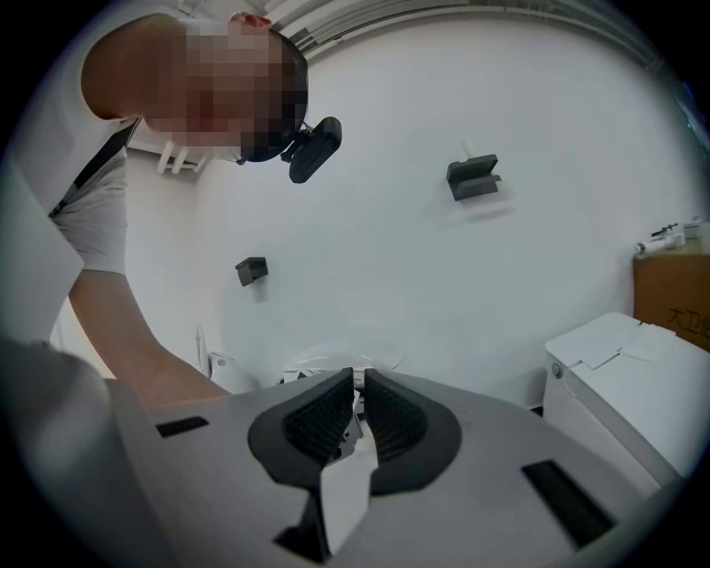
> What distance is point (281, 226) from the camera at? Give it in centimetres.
about 86.8 cm
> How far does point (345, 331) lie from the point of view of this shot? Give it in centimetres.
about 75.7 cm
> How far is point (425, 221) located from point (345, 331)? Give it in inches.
about 22.9 in
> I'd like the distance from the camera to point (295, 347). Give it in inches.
about 35.2 in
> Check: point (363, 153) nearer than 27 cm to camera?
no
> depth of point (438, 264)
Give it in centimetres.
about 58.3 cm
